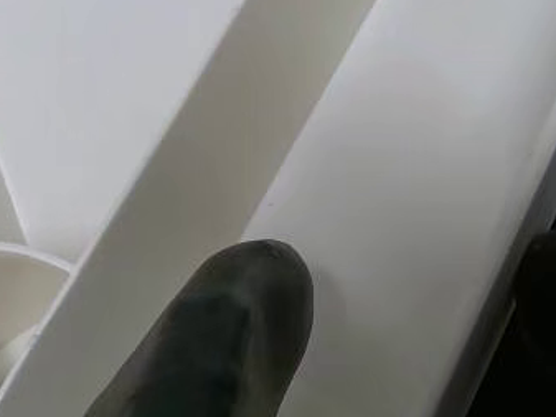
[INFO] depth of the spot at (x=355, y=98): 152mm
[INFO] the spot at (x=423, y=81) depth estimate: 146mm
[INFO] shallower of the spot at (x=212, y=297) and the spot at (x=23, y=200): the spot at (x=212, y=297)
[INFO] the spot at (x=423, y=81) distance from the spot at (x=462, y=2): 21mm
[INFO] the spot at (x=55, y=107) depth estimate: 206mm
